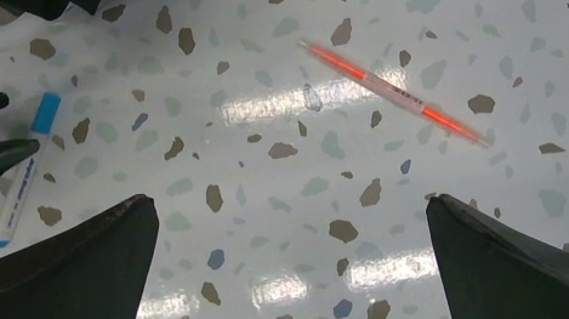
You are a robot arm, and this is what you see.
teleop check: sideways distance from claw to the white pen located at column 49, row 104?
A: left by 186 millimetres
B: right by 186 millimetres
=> A
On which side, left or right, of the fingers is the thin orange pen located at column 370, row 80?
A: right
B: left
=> A
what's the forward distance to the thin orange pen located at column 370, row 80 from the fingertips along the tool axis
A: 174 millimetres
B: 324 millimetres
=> A
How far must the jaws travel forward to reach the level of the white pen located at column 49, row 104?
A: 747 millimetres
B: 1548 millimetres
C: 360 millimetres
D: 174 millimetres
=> D
